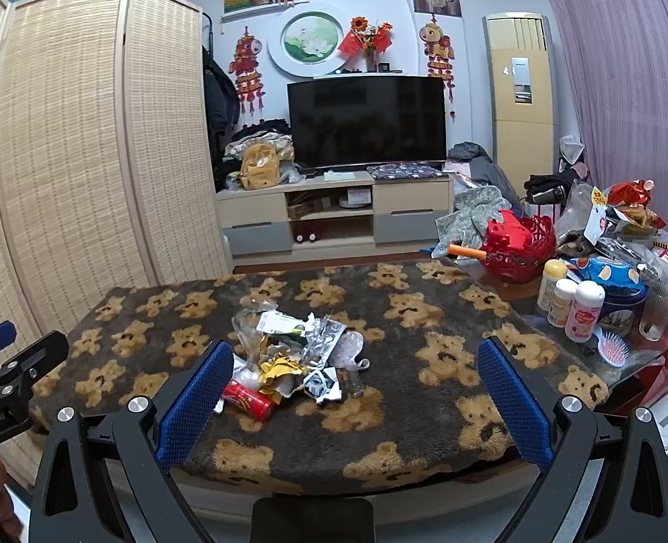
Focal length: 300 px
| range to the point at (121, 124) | 2.3 ft |
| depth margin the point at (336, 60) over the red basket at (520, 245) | 3.9 ft |
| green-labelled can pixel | can't see any green-labelled can |
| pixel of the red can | (247, 399) |
